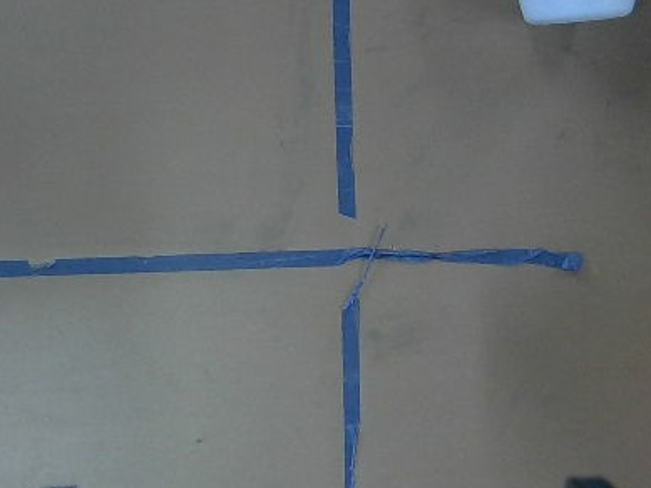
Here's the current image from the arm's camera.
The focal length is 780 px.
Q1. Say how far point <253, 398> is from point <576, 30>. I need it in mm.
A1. 284 mm

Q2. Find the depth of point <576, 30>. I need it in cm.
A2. 45.3 cm

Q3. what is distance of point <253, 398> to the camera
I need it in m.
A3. 0.466 m

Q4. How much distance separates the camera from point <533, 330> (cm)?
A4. 47.1 cm

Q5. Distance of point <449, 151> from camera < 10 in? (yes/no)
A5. no

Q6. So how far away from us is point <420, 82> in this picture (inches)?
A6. 17.7 in

